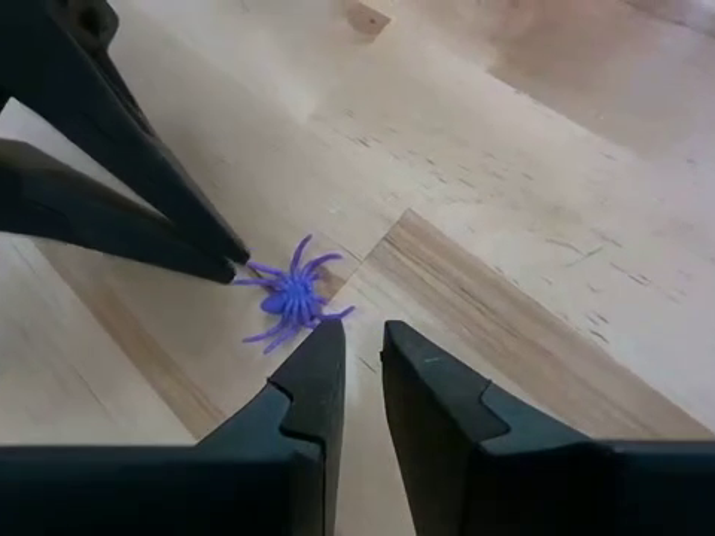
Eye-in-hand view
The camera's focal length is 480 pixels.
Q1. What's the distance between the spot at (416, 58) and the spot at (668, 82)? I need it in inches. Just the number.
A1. 2.6

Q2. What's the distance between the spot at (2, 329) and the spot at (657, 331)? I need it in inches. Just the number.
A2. 7.6

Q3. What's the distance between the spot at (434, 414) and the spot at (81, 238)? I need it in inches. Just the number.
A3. 3.5

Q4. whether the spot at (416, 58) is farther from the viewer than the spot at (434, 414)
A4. Yes

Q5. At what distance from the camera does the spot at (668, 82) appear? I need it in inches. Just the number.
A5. 5.0

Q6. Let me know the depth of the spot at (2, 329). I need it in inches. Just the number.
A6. 6.1

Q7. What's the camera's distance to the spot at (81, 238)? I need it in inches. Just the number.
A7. 4.3

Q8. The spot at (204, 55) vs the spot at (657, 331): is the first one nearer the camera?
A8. No

